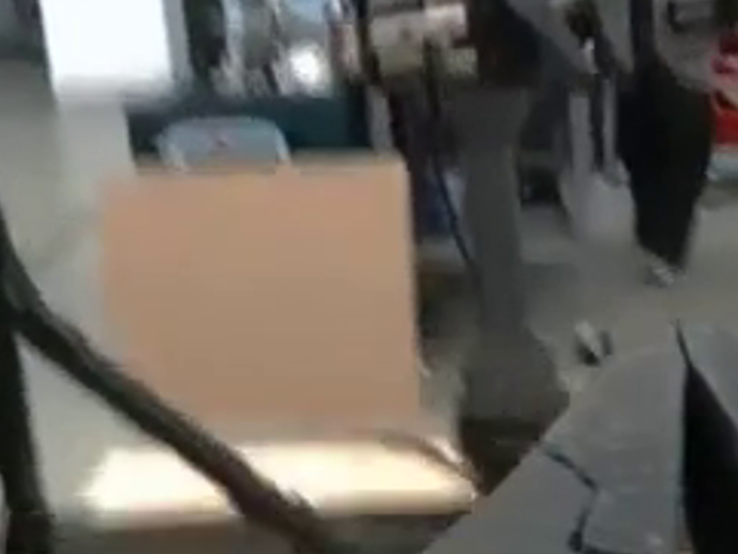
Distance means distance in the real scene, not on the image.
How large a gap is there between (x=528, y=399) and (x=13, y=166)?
360.6 centimetres

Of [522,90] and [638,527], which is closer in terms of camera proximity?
[638,527]

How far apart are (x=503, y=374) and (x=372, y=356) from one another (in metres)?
1.71

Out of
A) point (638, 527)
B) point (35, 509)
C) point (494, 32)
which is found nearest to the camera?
point (638, 527)

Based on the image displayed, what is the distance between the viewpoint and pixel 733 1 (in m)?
0.45

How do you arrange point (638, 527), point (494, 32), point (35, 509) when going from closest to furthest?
point (638, 527)
point (494, 32)
point (35, 509)

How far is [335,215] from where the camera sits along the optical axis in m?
2.38

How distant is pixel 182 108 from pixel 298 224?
2.079 ft

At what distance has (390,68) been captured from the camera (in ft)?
1.43

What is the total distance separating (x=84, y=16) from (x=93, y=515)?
3442 millimetres

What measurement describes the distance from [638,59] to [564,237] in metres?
3.83

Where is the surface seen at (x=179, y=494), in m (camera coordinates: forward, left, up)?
(0.872, 0.148, -0.174)

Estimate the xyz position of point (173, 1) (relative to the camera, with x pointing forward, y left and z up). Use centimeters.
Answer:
(389.4, 72.4, 104.8)

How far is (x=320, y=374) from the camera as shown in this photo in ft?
8.06

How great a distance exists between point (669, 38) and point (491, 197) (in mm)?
297

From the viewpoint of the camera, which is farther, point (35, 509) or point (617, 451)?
point (35, 509)

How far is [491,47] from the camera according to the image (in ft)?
1.41

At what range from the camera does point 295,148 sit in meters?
2.80

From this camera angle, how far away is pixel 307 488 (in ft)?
2.84

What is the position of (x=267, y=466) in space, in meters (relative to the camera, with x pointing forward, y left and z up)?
(0.874, 0.078, -0.156)

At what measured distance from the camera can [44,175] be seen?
3.99 metres

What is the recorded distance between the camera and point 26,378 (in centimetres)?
79.3

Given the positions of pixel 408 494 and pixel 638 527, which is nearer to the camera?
pixel 638 527
